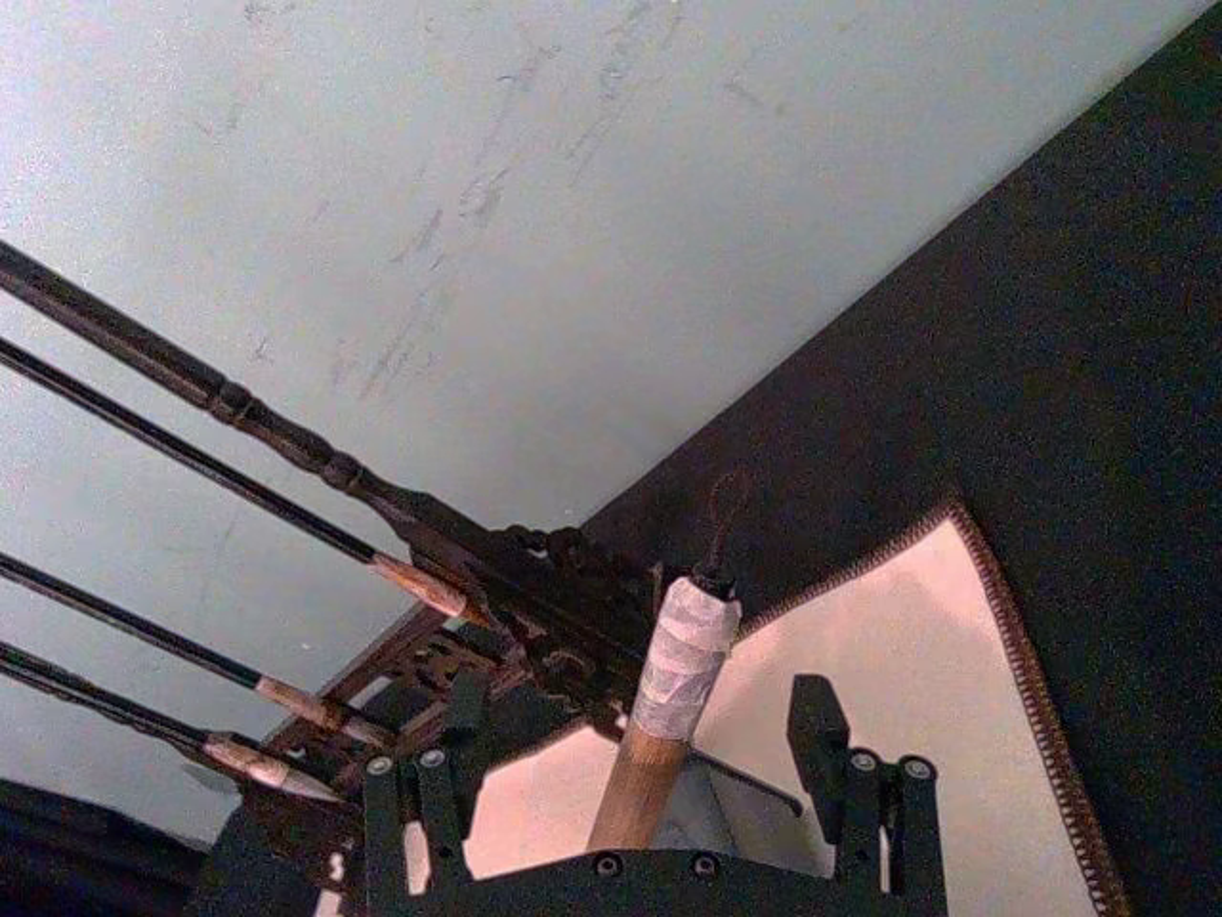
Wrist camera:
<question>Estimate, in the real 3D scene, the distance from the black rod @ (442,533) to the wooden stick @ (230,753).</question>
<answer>22cm.</answer>
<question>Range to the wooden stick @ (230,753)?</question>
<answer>38cm.</answer>
